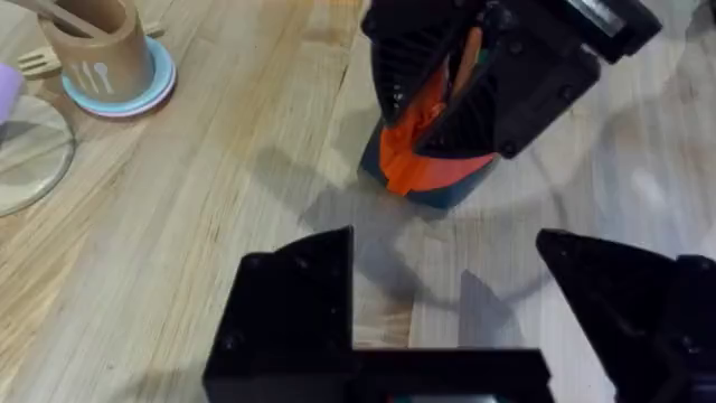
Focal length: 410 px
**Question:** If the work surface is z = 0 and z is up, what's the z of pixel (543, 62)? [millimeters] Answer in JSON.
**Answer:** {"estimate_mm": 159}

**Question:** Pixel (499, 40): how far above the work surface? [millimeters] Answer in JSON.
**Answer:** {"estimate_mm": 158}

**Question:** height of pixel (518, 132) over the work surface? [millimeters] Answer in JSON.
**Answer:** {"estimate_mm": 130}

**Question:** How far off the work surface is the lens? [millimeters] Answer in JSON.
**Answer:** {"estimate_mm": 280}

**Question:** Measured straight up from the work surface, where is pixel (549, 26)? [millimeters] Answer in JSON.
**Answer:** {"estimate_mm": 174}

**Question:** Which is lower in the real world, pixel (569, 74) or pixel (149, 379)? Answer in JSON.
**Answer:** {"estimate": "pixel (149, 379)"}

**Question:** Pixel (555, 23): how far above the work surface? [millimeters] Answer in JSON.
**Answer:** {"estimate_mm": 176}

